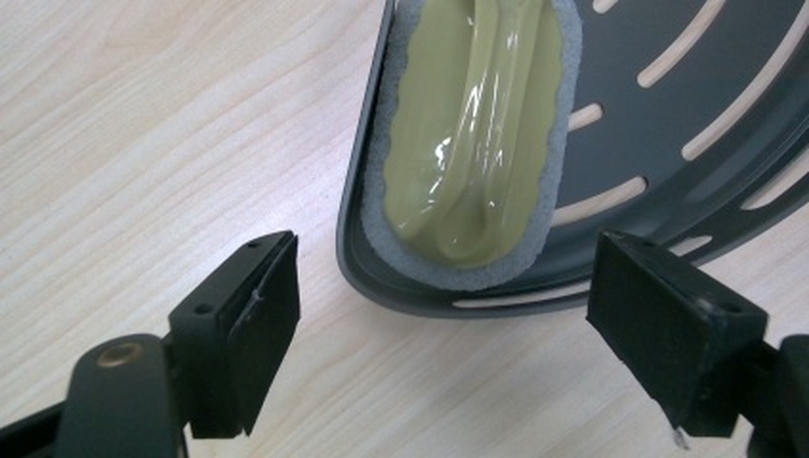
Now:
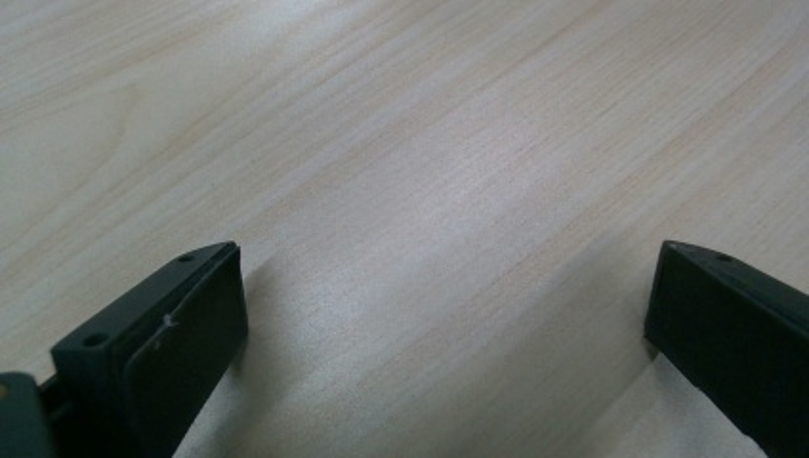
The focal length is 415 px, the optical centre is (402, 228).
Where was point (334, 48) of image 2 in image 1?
[333, 397]
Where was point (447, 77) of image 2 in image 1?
[402, 419]
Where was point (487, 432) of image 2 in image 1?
out of view
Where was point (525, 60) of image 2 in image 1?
[452, 407]
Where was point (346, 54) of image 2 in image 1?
[340, 402]
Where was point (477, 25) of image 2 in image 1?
[425, 379]
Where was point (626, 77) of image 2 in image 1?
[512, 419]
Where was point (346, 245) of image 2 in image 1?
out of view
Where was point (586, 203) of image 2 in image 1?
out of view
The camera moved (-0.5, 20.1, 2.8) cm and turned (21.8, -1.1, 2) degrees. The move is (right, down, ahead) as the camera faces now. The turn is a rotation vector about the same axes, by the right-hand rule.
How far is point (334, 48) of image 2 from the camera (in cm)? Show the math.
Same point in image 1: (333, 397)
Lens distortion: small
Without the rotation = (333, 397) rotated by (-21.8, 1.1, -2) degrees = (334, 630)
Disparity in y = 630 − 48 = 582 px
Pixels from centre = 630 − 228 = 402 px
Depth = (focal length × move down − pixels from centre × move ahead) / disparity = (415 × 20.1 − 402 × 2.8) / 582 = (8341.5 − 1125.6) / 582 = 7215.9 / 582 = 12.4 cm
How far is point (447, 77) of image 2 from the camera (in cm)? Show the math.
Same point in image 1: (402, 419)
Lens distortion: small
Without the rotation = (402, 419) rotated by (-21.8, 1.1, -2) degrees = (424, 665)
Disparity in y = 665 − 77 = 588 px
Pixels from centre = 665 − 228 = 437 px
Depth = (focal length × move down − pixels from centre × move ahead) / disparity = (415 × 20.1 − 437 × 2.8) / 588 = (8341.5 − 1223.6) / 588 = 7117.9 / 588 = 12.1 cm
